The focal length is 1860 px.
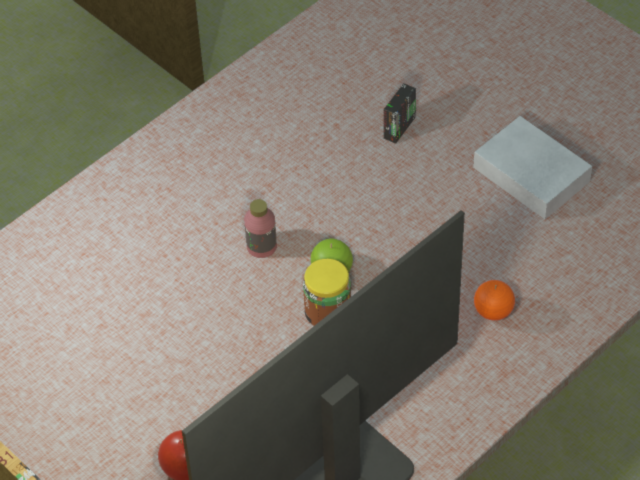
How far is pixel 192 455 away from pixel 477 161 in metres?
1.02

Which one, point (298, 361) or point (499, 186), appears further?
point (499, 186)

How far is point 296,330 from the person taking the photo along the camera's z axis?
3191mm

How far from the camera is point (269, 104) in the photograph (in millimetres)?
3516

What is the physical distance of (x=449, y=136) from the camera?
11.333ft

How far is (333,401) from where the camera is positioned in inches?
108.92

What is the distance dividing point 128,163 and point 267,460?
854 millimetres

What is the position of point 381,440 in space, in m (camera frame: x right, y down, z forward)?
(0.100, 0.327, 3.039)

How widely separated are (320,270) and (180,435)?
0.38m

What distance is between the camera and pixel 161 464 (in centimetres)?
297.9

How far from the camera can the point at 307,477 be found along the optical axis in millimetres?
3000

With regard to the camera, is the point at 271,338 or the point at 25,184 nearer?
the point at 271,338

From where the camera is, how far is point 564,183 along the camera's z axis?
3.32 m

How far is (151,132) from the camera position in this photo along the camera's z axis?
3480 mm

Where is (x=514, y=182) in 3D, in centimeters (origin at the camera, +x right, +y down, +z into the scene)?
(34.7, -10.3, 333.0)

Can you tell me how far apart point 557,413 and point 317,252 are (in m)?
0.98

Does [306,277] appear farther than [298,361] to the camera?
Yes
